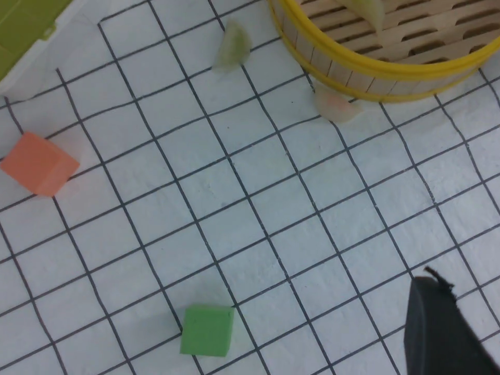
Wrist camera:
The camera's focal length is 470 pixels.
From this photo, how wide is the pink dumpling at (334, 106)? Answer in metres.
0.025 metres
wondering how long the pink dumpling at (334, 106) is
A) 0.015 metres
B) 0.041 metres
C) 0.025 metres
B
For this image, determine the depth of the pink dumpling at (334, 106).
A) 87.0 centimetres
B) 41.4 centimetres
B
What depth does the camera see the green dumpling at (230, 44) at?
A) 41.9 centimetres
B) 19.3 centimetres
A
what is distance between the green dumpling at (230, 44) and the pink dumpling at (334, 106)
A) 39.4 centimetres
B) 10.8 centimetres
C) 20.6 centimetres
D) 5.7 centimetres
B
